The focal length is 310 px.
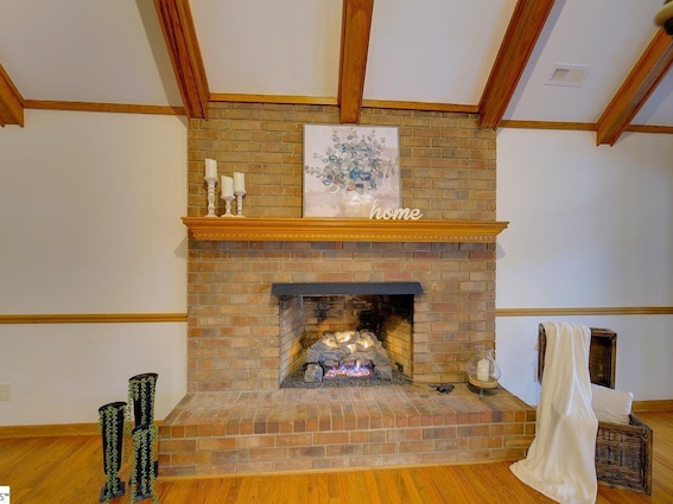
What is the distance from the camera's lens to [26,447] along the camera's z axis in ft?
6.85

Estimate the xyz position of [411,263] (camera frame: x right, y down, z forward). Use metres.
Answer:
(0.56, 0.09, 2.35)

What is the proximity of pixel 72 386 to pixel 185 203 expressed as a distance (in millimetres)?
1527

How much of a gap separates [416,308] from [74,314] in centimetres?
247

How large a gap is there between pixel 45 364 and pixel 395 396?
97.7 inches

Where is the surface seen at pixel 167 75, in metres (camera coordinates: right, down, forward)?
(-1.14, -1.19, 2.11)

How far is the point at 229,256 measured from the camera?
2250 mm

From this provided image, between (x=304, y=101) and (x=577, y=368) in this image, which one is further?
(x=304, y=101)

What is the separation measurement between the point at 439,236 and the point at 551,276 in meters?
1.08

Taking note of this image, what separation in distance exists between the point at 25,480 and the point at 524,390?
3359mm

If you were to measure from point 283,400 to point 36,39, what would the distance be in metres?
2.73

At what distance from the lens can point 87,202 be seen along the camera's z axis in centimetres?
223

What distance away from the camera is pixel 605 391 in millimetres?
1967

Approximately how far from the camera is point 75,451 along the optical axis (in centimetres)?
206

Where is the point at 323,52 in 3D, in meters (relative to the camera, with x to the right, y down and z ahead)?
(-0.08, -1.30, 2.03)

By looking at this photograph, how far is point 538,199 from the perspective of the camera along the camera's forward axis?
98.3 inches

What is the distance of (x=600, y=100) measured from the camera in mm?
2362

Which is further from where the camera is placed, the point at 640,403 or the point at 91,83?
the point at 640,403

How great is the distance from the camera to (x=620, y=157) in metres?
2.56

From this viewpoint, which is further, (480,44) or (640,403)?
(640,403)

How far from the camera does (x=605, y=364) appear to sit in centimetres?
217
